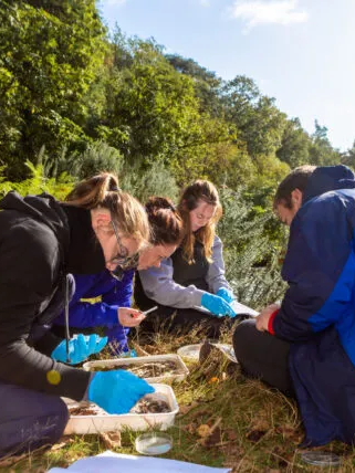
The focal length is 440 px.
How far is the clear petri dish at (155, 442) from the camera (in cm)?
205.3
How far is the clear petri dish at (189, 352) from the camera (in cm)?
342.1
